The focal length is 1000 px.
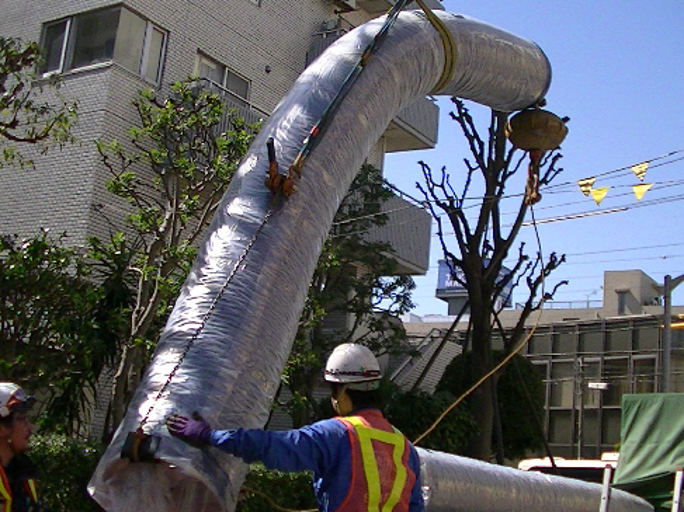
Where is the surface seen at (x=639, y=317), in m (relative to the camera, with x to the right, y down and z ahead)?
(9.28, 1.93, 30.92)

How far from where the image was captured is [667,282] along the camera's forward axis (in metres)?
18.2

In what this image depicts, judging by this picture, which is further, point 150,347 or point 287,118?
point 150,347

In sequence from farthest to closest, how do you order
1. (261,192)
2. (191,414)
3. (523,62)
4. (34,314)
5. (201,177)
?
(201,177) → (34,314) → (523,62) → (261,192) → (191,414)

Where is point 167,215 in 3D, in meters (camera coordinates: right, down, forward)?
(-2.20, -0.52, 12.65)

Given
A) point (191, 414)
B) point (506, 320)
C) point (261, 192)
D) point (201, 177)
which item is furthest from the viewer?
point (506, 320)

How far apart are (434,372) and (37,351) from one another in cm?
1427

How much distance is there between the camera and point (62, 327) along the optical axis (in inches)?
426

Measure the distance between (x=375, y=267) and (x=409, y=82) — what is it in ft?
30.8

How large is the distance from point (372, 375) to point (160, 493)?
118 centimetres

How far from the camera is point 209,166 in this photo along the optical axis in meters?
13.3

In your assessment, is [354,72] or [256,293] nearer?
[256,293]

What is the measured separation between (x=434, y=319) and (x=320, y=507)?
48.5 meters

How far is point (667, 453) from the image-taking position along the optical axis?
31.5 ft

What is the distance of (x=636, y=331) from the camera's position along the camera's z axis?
31126 millimetres

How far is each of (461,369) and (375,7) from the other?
31.1ft

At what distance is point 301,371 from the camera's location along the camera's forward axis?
1526 centimetres

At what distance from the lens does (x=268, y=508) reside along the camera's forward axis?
9.84m

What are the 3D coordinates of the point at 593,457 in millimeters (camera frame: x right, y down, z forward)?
(7770, 6251, 30686)

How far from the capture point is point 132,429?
5.04m

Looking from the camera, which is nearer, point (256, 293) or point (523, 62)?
point (256, 293)

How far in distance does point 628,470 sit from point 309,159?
5375 millimetres

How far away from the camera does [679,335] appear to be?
3045 cm
